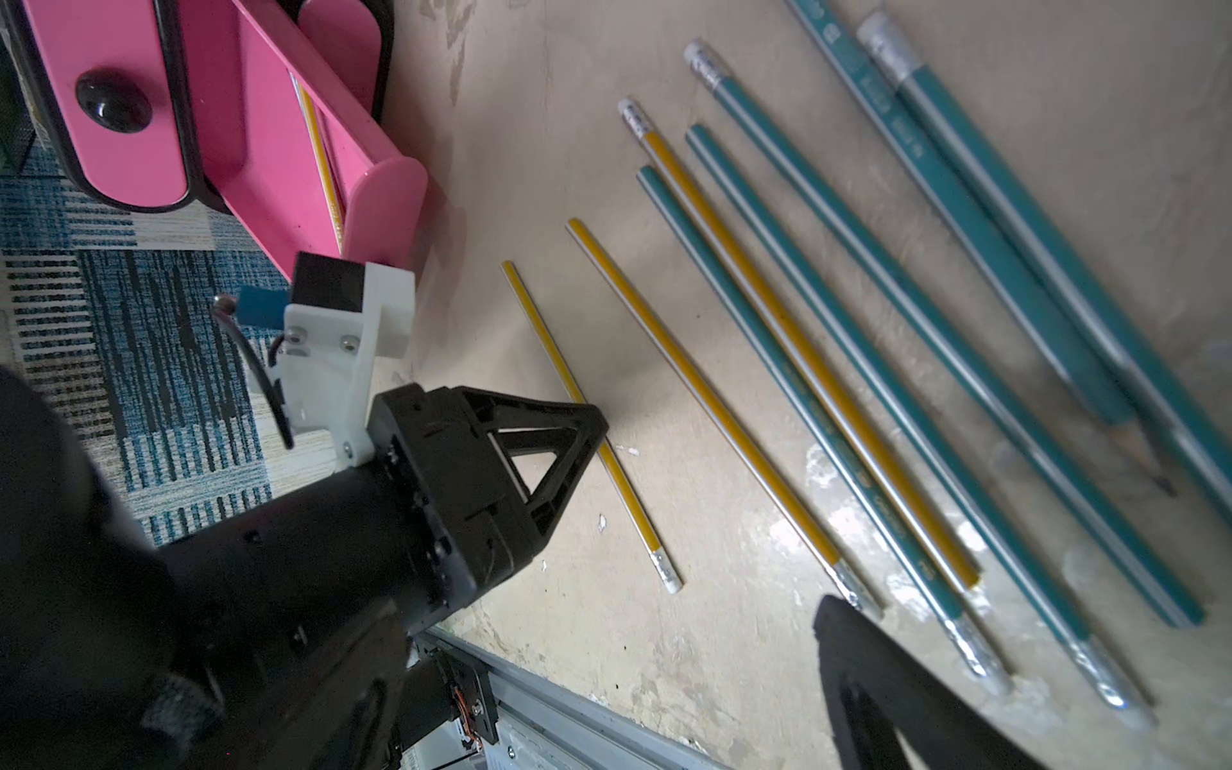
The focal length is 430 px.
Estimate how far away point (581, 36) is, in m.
0.19
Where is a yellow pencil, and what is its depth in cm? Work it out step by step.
Location: (690, 375)
Edges: (573, 218), (875, 619)
Size in the image = √((875 - 573)² + (619 - 218)²) = 502 px
True size ≈ 18.8 cm
Distance = focal length × true size / size in the image = 430 × 18.8 / 502 = 16.1 cm
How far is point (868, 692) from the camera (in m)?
0.08
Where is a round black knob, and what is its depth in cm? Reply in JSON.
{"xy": [113, 100], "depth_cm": 25.5}
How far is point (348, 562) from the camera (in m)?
0.13
